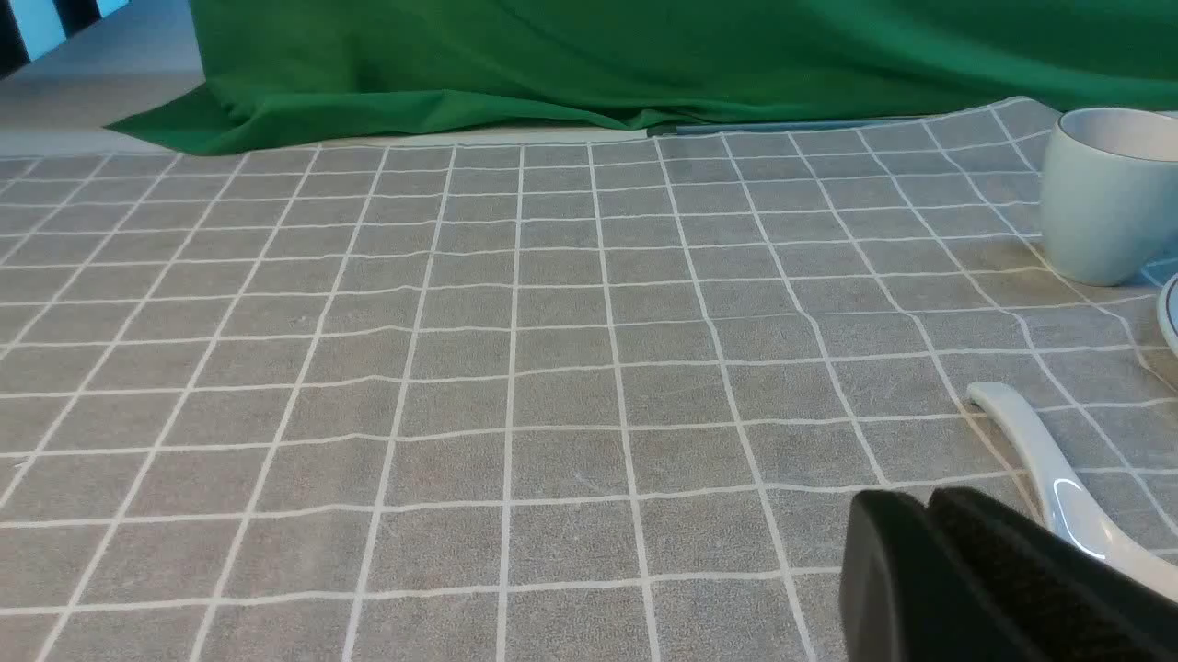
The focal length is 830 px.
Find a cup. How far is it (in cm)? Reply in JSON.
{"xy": [1110, 164], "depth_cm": 39.5}
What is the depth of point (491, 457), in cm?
33.4
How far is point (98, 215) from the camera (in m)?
0.516
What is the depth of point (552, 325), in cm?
41.1
